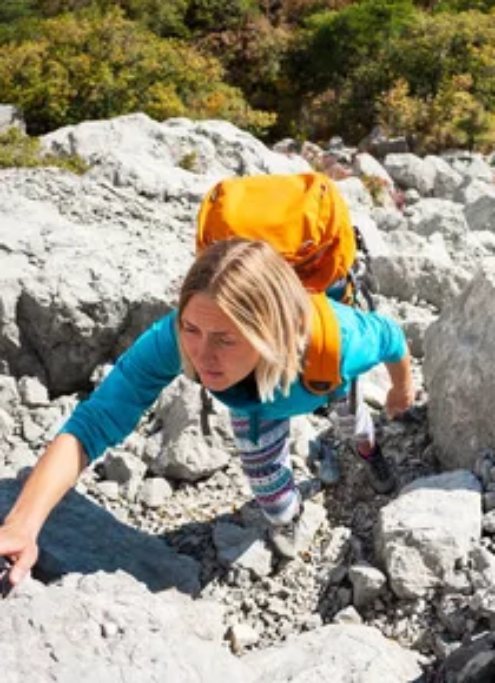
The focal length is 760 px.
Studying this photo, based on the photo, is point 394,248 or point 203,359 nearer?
point 203,359

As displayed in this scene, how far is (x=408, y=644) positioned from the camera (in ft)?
11.7

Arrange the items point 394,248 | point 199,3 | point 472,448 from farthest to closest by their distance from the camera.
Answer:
1. point 199,3
2. point 394,248
3. point 472,448

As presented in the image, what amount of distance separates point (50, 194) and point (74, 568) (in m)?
3.24

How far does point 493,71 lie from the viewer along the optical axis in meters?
14.7

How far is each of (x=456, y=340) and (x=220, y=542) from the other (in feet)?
5.40

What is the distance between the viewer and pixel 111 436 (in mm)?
2960

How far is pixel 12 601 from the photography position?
2.57 meters

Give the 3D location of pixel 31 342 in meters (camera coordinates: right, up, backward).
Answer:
(-1.41, 0.02, -5.16)

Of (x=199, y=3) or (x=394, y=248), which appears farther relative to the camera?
(x=199, y=3)

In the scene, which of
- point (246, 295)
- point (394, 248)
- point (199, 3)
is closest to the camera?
point (246, 295)

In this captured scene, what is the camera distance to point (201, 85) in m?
15.2

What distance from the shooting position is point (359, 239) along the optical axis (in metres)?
5.15

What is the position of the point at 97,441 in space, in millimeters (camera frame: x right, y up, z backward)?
(-548, -352, -2949)

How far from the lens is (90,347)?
16.9ft

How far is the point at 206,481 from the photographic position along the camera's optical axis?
4470mm

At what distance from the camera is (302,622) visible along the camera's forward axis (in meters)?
3.82

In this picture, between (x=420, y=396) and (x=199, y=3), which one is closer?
(x=420, y=396)

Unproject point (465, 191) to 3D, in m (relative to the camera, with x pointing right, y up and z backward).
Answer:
(2.30, 1.58, -7.79)

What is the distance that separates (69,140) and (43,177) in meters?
2.00

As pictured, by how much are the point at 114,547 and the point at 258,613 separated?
75 cm

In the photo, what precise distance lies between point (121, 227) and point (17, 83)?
10150mm

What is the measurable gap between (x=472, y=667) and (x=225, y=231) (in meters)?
1.88
